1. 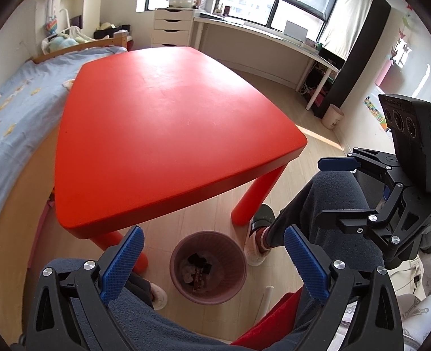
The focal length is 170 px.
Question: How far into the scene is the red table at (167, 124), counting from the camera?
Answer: 30.1 cm

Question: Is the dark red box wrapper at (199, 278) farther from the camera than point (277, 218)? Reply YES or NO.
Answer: YES

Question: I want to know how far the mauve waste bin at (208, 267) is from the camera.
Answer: 57.2 cm

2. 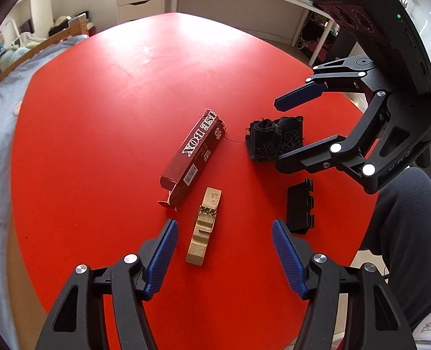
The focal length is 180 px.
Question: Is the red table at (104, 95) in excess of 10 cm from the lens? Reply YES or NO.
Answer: YES

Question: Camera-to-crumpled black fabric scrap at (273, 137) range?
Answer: 13.6 cm

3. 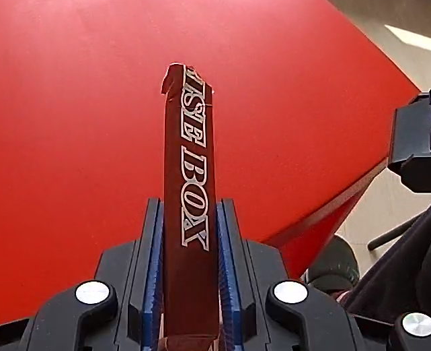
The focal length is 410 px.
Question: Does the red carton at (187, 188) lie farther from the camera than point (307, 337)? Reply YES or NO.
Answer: YES

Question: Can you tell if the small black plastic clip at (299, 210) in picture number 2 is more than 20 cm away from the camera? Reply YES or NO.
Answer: NO

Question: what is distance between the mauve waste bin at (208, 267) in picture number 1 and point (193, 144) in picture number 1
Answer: 48.0 cm

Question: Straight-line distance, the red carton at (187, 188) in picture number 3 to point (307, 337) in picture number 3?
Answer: 5.6 cm

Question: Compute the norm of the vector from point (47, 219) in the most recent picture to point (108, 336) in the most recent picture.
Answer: 19.7 cm

